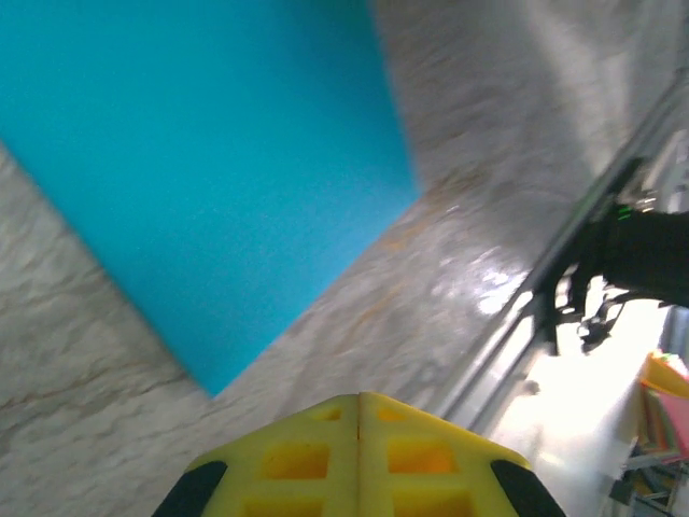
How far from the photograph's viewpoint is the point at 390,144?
140 millimetres

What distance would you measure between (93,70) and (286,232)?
5.7 cm

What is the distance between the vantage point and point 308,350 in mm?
131

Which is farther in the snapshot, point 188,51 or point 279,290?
point 279,290

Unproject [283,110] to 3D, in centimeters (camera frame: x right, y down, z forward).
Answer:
(-1.7, -3.8, 10.9)

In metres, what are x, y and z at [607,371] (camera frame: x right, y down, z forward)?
(0.274, 0.119, 0.444)

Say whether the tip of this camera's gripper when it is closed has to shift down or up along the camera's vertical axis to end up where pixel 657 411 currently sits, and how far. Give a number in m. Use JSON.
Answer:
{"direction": "down", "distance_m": 0.176}

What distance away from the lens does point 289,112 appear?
0.11 m

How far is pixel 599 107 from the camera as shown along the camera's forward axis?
27.9cm

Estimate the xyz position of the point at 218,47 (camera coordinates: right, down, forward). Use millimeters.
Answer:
(-29, -47, 94)

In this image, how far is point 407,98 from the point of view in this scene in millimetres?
142

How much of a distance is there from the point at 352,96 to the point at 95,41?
2.67 inches

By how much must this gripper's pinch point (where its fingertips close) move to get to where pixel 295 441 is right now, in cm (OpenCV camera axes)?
(-1.0, -0.4, -2.2)

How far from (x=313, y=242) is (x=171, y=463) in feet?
0.22

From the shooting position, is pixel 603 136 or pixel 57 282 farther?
pixel 603 136

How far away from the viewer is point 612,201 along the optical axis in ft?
1.05

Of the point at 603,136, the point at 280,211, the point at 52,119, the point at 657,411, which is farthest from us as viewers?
the point at 657,411

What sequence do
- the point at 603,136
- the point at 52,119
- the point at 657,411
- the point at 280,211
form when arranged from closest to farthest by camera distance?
the point at 52,119 → the point at 280,211 → the point at 603,136 → the point at 657,411

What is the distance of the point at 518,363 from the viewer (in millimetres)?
260

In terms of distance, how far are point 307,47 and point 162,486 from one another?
0.12 m

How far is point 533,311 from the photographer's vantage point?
0.26 meters

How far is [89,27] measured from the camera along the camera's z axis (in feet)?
0.25

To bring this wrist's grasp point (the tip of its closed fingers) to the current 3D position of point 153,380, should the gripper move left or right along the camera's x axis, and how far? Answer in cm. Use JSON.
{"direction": "left", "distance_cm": 4.7}

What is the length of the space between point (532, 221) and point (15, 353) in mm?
231

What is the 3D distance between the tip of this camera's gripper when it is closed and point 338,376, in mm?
51

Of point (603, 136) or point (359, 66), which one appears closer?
point (359, 66)

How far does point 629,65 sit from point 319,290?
31.9cm
